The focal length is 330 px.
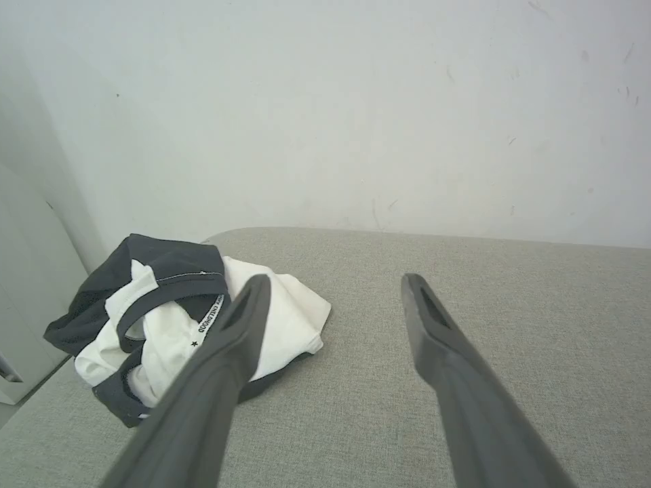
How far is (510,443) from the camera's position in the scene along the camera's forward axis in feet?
0.17

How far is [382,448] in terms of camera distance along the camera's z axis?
23.2cm

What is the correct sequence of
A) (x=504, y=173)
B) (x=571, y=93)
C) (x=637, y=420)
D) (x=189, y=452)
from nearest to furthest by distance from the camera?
1. (x=189, y=452)
2. (x=637, y=420)
3. (x=571, y=93)
4. (x=504, y=173)

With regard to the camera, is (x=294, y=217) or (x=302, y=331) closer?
(x=302, y=331)

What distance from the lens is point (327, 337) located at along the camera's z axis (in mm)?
319

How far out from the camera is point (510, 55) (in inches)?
19.55

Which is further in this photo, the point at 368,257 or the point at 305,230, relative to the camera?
the point at 305,230

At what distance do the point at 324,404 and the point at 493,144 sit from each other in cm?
52.1

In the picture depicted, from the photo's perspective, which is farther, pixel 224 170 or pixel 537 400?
pixel 224 170

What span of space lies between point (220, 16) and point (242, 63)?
3.19 inches

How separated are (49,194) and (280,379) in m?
0.92

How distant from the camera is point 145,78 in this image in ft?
2.17

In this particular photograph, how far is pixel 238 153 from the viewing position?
27.39 inches

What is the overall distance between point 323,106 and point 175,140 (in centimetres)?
33.0

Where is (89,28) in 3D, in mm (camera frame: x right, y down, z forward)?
(-451, -412, 634)

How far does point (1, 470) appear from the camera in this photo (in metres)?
0.26

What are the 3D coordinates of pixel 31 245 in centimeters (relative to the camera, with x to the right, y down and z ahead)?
(-64.2, 0.2, 75.1)

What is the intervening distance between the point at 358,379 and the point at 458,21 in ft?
1.76

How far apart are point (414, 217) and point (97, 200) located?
76.3cm

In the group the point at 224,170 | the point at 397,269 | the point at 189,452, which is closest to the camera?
the point at 189,452

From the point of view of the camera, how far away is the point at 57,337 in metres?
0.32

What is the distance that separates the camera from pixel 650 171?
1.718 feet

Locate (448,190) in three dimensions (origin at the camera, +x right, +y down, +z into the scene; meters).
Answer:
(0.236, -0.103, 0.630)
